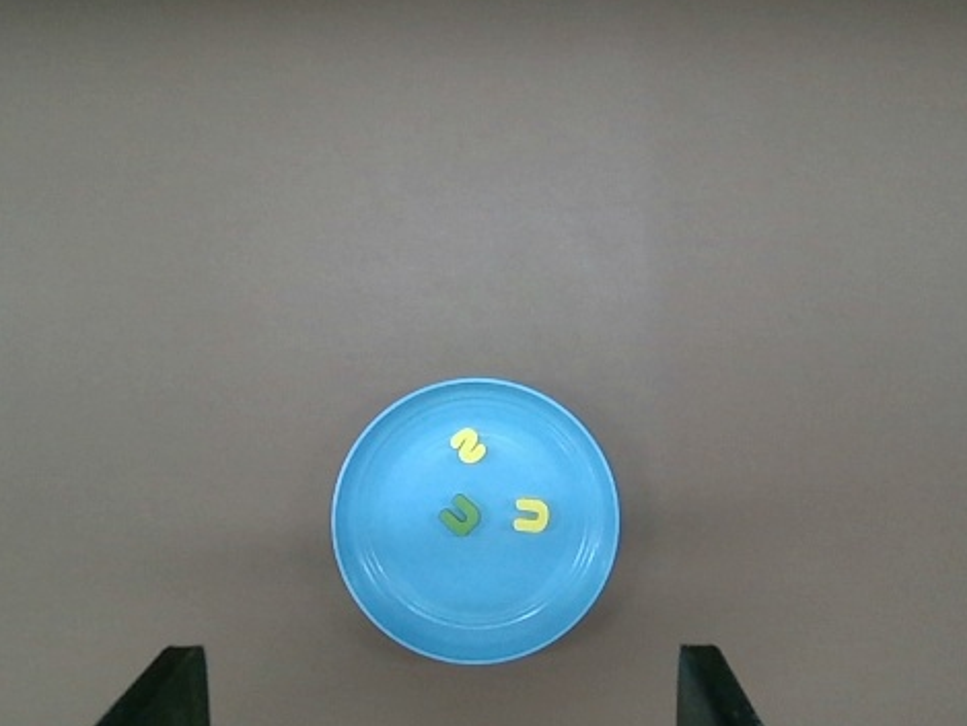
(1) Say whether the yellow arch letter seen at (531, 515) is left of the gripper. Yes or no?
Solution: no
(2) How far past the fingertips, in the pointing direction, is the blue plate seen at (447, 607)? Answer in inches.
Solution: 15.3 inches more.
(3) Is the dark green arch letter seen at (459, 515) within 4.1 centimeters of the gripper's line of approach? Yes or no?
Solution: no
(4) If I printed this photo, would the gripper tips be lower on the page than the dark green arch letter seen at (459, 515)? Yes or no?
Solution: Yes.
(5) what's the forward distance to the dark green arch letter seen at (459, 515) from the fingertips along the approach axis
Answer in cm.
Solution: Close to 39.4 centimeters.
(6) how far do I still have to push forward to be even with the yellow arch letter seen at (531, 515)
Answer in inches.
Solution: Approx. 15.5 inches.
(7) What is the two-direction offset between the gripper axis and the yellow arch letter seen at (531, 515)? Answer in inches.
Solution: The alignment correction needed for the yellow arch letter seen at (531, 515) in the gripper frame is 1.4 inches right and 3.2 inches down.
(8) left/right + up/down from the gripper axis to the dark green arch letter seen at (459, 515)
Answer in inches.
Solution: It's 0.6 inches left and 3.2 inches down in the gripper's frame.
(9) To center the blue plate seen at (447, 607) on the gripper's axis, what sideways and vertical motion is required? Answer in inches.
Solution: To center the blue plate seen at (447, 607) on the tool axis, the gripper moves 1.0 inches left and 5.8 inches down.
